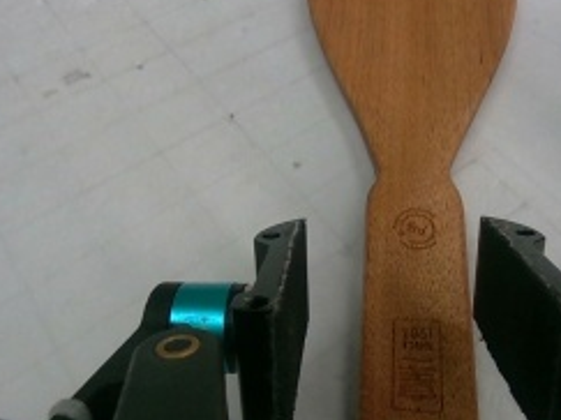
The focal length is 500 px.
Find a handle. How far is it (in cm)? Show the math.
Location: (412, 347)
Endpoints: (363, 349), (472, 345)
Size in the image = sqrt((472 - 363)^2 + (349 - 345)^2) = 109 px
Physical size: about 2.3 cm
Distance from the camera = focal length * physical size / size in the image = 500 * 2.3 / 109 = 10.6 cm
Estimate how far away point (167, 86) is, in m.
0.163
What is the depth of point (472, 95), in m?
0.150
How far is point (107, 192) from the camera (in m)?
0.141
